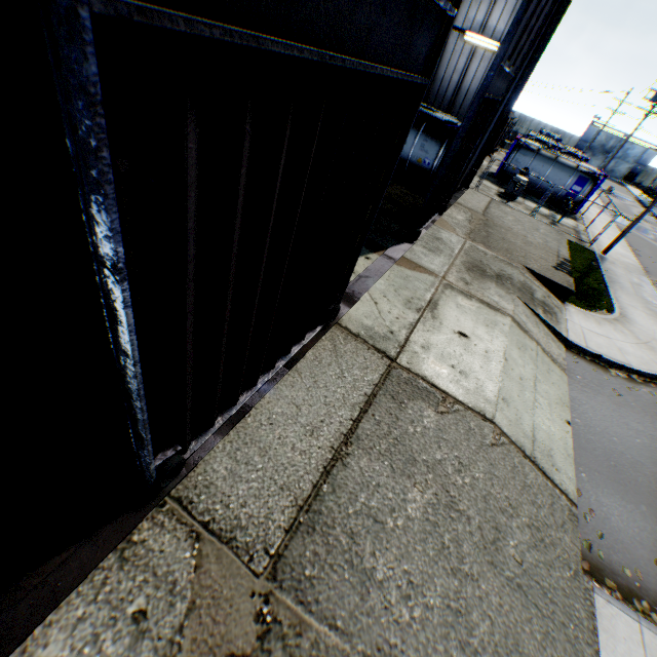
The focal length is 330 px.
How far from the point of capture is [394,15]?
2984mm

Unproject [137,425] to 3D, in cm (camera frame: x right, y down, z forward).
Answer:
(-175, 89, 300)

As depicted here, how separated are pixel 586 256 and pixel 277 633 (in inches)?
871

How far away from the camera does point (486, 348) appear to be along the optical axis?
8.15 m

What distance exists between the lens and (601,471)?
7262 mm

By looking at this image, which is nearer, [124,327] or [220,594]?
[124,327]

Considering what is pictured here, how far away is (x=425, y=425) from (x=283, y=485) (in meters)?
2.77

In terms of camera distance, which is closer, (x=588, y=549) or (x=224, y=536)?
(x=224, y=536)

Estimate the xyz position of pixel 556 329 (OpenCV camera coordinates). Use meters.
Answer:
(7.53, 0.02, 10.83)

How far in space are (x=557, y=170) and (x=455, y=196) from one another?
13917mm

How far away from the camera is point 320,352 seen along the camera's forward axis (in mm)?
6418

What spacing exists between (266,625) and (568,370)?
10.3 metres

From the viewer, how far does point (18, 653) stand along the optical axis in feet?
9.29

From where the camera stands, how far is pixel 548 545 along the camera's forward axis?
5.24 meters

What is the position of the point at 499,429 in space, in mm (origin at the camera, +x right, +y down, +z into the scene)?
(3321, 1965, 6383)

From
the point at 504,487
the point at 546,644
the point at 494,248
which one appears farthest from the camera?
the point at 494,248

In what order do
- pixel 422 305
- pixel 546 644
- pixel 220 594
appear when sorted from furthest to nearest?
pixel 422 305 → pixel 546 644 → pixel 220 594

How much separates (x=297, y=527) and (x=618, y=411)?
9.75m

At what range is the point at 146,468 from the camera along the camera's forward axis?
3582 mm

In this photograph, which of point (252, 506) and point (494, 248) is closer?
point (252, 506)

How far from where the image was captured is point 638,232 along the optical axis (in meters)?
29.0

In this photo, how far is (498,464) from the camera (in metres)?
5.81

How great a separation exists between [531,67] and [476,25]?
10.2 ft
